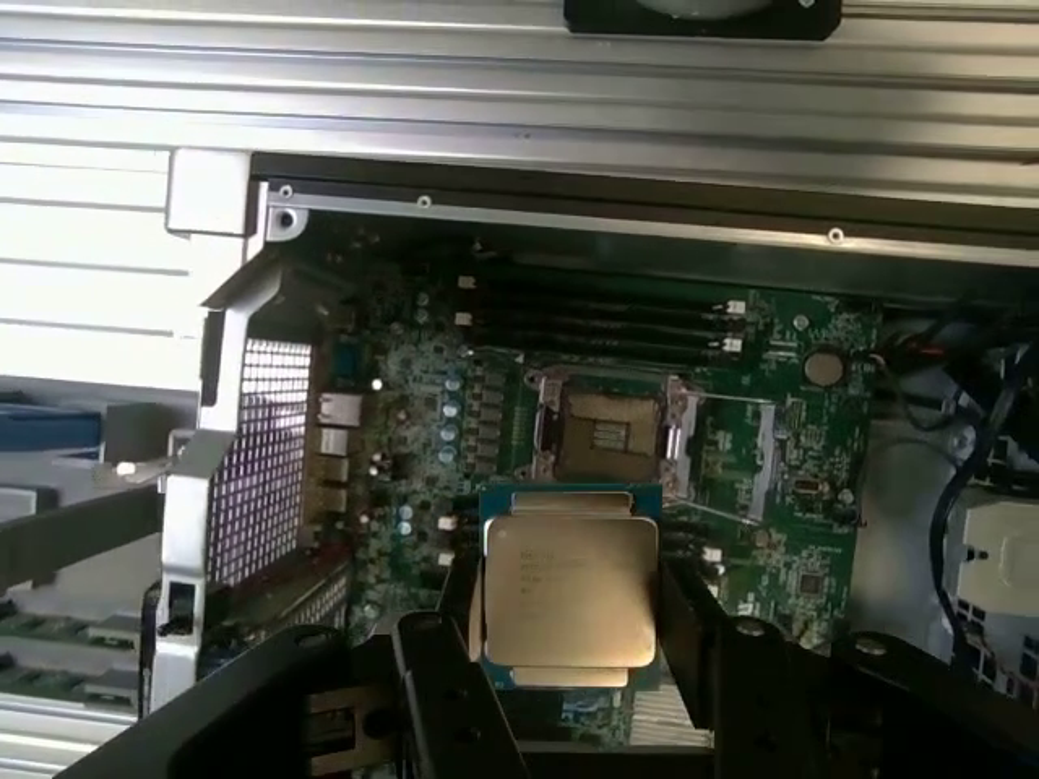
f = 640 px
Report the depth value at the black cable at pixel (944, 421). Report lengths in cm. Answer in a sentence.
That's 35.8 cm.

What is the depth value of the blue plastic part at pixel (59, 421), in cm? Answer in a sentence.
I'd say 34.7 cm.

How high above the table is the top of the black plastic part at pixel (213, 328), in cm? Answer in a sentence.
Its top is 15.3 cm up.

